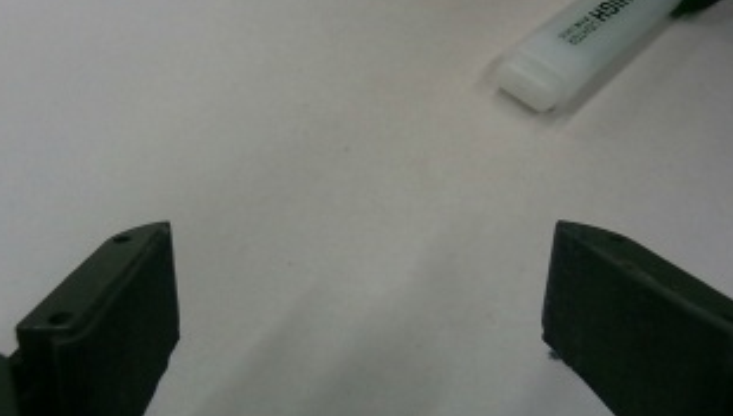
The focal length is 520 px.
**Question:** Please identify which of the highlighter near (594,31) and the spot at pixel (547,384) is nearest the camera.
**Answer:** The spot at pixel (547,384), I think.

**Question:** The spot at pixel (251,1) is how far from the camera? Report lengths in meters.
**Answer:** Roughly 0.211 meters.

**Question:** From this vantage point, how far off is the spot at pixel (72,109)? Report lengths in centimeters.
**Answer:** The depth is 17.4 centimeters.

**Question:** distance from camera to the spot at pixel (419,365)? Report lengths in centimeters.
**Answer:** Approximately 13.3 centimeters.

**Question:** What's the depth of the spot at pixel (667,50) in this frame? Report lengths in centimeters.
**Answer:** Roughly 20.5 centimeters from the viewpoint.

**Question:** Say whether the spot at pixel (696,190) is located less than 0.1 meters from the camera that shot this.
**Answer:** no

